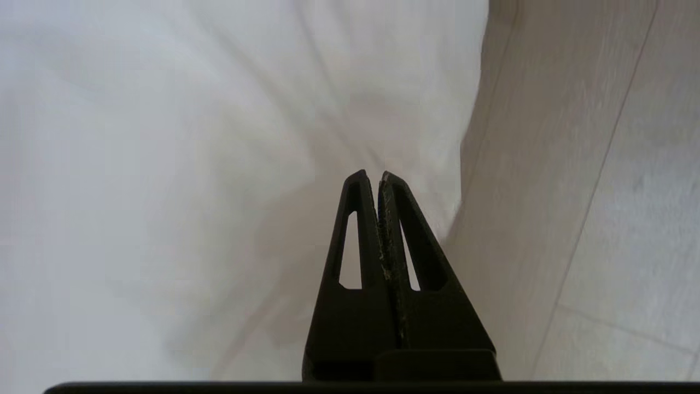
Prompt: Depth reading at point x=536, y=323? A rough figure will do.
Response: Roughly 25 inches.

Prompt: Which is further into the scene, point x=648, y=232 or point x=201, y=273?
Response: Point x=648, y=232.

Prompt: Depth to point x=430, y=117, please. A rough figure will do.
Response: Roughly 9 inches.

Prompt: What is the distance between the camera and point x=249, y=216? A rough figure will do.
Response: Roughly 8 inches.

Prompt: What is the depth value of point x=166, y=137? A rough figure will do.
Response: Roughly 7 inches.

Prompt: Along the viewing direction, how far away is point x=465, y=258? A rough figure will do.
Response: Roughly 27 inches.

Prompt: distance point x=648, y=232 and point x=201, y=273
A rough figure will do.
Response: Roughly 27 inches.

